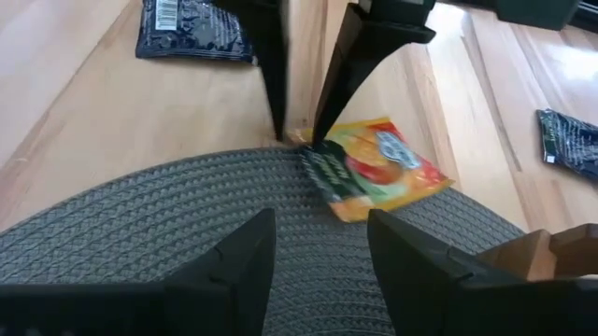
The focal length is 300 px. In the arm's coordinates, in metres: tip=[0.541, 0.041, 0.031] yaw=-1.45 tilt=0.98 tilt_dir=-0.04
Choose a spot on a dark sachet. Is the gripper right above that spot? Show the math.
Dark sachet: at (190, 28)
Spot straight below the gripper: (302, 253)
Gap right in the picture: about -0.074 m
Gap up in the picture: about 0.134 m
Picture right, in the arm's axes = (cos(yaw), sin(yaw)) = (cos(-1.45), sin(-1.45)) = (0.121, -0.993)
Picture up, in the arm's axes = (-sin(yaw), cos(yaw)) = (0.993, 0.121)
Move = gap right * picture right + gap up * picture up = -0.074 * (0.121, -0.993) + 0.134 * (0.993, 0.121) = (0.124, 0.090) m
Target = tip + move = (0.541, 0.041) + (0.124, 0.090) = (0.665, 0.131) m
Length of the move = sqrt(0.124^2 + 0.090^2) = 0.153 m
Lined up (within 0.02 m)? 0.153 >= 0.02, so no
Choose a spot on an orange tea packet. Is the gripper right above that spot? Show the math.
Orange tea packet: at (368, 173)
Spot straight below the gripper: (302, 253)
Gap right in the picture: about 0.038 m
Gap up in the picture: about 0.047 m
Picture right, in the arm's axes = (cos(yaw), sin(yaw)) = (cos(-1.45), sin(-1.45)) = (0.121, -0.993)
Picture up, in the arm's axes = (-sin(yaw), cos(yaw)) = (0.993, 0.121)
Move = gap right * picture right + gap up * picture up = 0.038 * (0.121, -0.993) + 0.047 * (0.993, 0.121) = (0.051, -0.032) m
Target = tip + move = (0.541, 0.041) + (0.051, -0.032) = (0.592, 0.009) m
Length of the move = sqrt(0.051^2 + (-0.032)^2) = 0.060 m
Lined up (within 0.02 m)? 0.060 >= 0.02, so no
